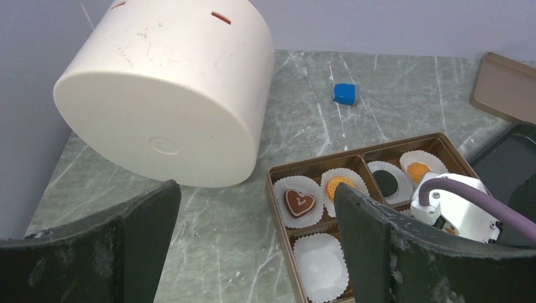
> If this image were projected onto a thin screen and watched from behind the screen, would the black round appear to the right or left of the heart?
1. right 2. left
2.
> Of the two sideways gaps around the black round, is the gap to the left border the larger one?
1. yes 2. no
1.
